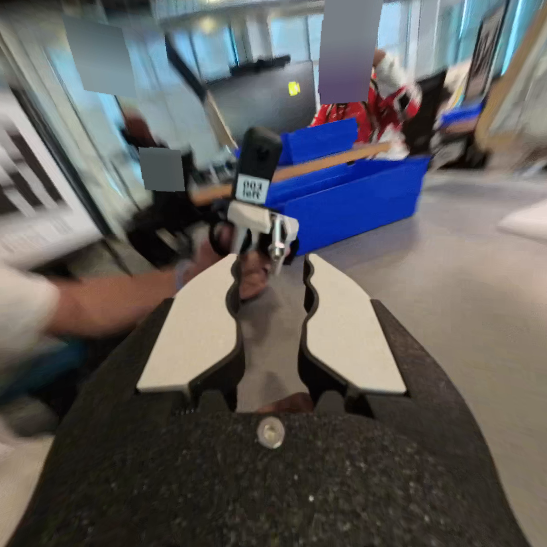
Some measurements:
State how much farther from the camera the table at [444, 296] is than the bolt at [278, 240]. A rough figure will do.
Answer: 9 centimetres
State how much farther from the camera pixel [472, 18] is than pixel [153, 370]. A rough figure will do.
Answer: 415 centimetres
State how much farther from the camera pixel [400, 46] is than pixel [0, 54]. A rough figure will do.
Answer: 155 centimetres
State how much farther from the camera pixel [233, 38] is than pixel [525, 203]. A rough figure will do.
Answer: 355 centimetres
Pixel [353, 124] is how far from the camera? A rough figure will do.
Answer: 84 centimetres
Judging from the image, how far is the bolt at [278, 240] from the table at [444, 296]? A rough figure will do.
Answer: 21 centimetres
